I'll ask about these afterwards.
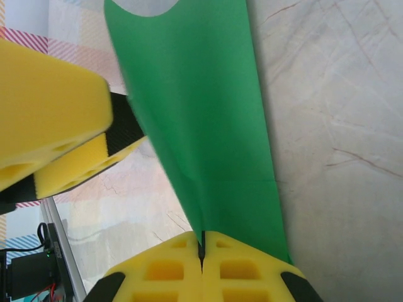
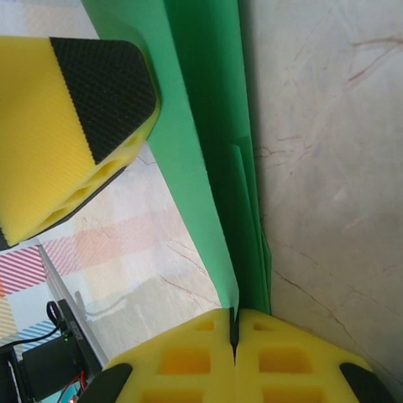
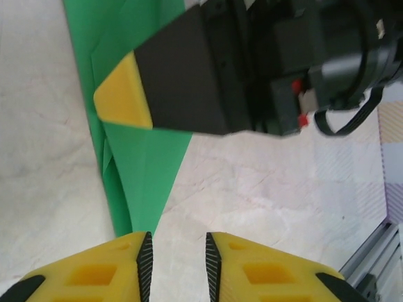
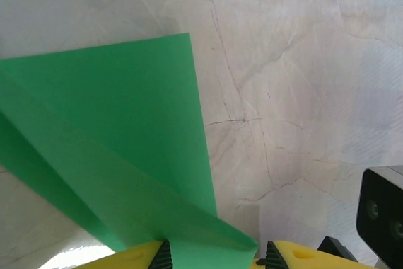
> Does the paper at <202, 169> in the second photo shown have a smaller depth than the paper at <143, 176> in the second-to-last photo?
Yes
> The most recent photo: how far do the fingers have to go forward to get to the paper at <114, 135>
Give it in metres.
0.020 m
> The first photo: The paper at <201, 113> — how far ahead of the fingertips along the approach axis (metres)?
0.034 m
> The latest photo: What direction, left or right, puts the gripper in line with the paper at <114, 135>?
Left
